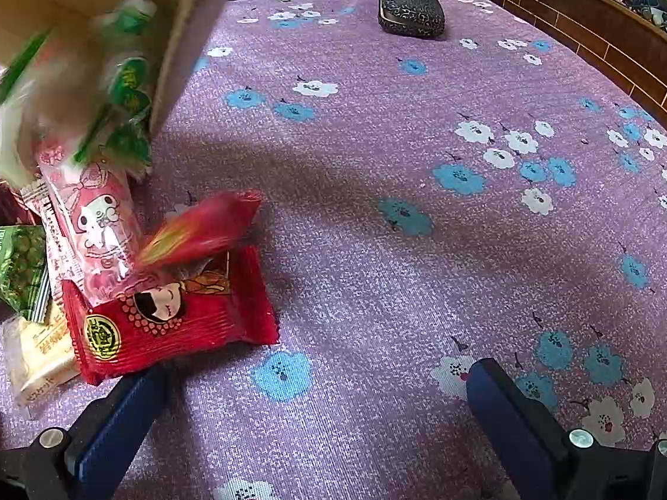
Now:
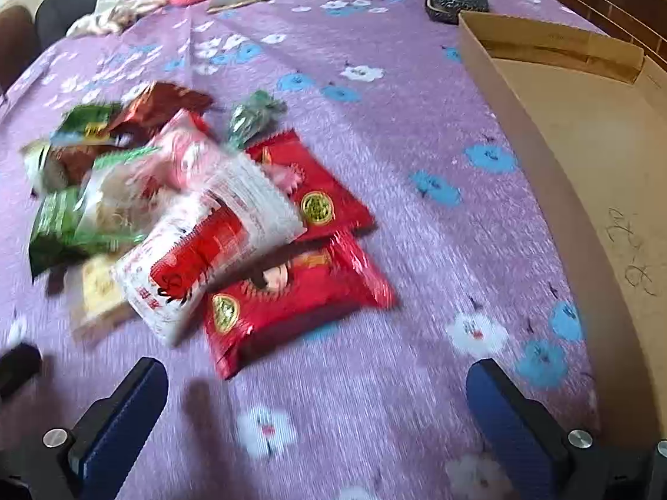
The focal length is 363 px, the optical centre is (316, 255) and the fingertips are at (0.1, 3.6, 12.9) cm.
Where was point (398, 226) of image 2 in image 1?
[368, 262]
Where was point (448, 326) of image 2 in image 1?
[433, 371]
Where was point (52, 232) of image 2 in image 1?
out of view
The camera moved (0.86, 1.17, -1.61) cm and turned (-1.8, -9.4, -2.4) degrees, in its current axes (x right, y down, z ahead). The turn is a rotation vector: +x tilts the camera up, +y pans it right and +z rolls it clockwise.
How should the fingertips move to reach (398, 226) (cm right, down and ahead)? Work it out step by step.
Match in image 1: (368, 262)
Lens distortion: small
Corrected for the turn = (368, 262) rotated by (1.8, 9.4, 2.4) degrees = (431, 254)
Disparity in x = 431 - 398 = 33 px
Pixels from centre = 431 - 316 = 115 px
Depth = (focal length * move right - pixels from centre * move ahead) / disparity = (363 * 0.86 - 115 * (-1.61)) / 33 = (312.18 - (-185.15)) / 33 = 497.33 / 33 = 15.1 cm
Right of the camera = (x - centre x) * depth / focal length = (398 - 316) * 15.1 / 363 = 3.4 cm
Down from the camera = (y - centre y) * depth / focal length = (226 - 255) * 15.1 / 363 = -1.2 cm
From the fingertips = (right, down, depth) - fingertips = (3.4, -1.2, 15.1) - (0.1, 3.6, 12.9) = (3.3, -4.8, 2.2) cm
If I closed now, would that point be between the fingertips? no
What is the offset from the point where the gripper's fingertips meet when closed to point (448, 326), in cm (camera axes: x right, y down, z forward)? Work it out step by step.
Match in image 1: (433, 371)
Lens distortion: small
Corrected for the turn = (433, 371) rotated by (1.8, 9.4, 2.4) degrees = (496, 372)
Disparity in x = 496 - 448 = 48 px
Pixels from centre = 496 - 316 = 180 px
Depth = (focal length * move right - pixels from centre * move ahead) / disparity = (363 * 0.86 - 180 * (-1.61)) / 48 = (312.18 - (-289.8)) / 48 = 601.98 / 48 = 12.5 cm
Right of the camera ~ 4.8 cm
Down from the camera ~ 2.6 cm
From the fingertips = (right, down, depth) - fingertips = (4.8, 2.6, 12.5) - (0.1, 3.6, 12.9) = (4.7, -1.0, -0.4) cm
If I closed now, would that point be between the fingertips? maybe
